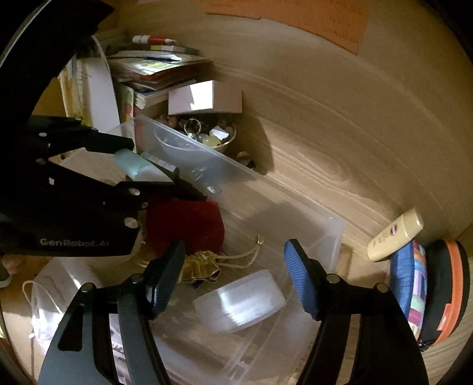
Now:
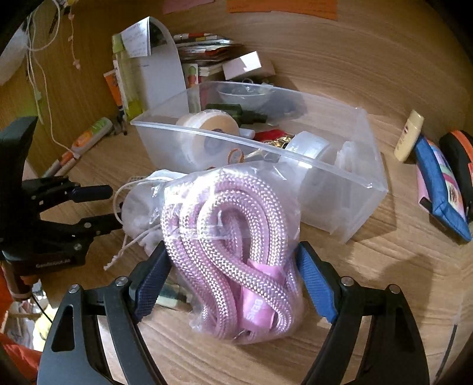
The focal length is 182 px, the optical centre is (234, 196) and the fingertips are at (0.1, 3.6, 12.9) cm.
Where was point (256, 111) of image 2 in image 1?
[196, 168]
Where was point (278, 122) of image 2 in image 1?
[223, 185]
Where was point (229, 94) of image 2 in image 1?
[163, 142]
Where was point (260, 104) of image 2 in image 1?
[203, 160]
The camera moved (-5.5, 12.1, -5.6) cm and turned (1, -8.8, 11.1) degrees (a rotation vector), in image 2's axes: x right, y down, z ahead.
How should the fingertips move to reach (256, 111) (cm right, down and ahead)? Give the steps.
Same point in image 1: (196, 168)
Lens distortion: too large to triangulate
Depth ~ 27.2 cm
Right of the camera ~ 3.6 cm
Down from the camera ~ -13.7 cm
From the fingertips = (right, down, depth) - fingertips = (3.6, -13.7, 27.2) - (0.1, 3.6, 12.9) = (3.5, -17.3, 14.3) cm
If I closed now, would that point be between the fingertips? no
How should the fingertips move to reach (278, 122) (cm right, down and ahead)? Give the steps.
Same point in image 1: (223, 185)
Lens distortion: too large to triangulate
Depth ~ 26.8 cm
Right of the camera ~ 7.1 cm
Down from the camera ~ -11.7 cm
From the fingertips = (right, down, depth) - fingertips = (7.1, -11.7, 26.8) - (0.1, 3.6, 12.9) = (7.0, -15.3, 13.9) cm
If I closed now, would that point be between the fingertips? no
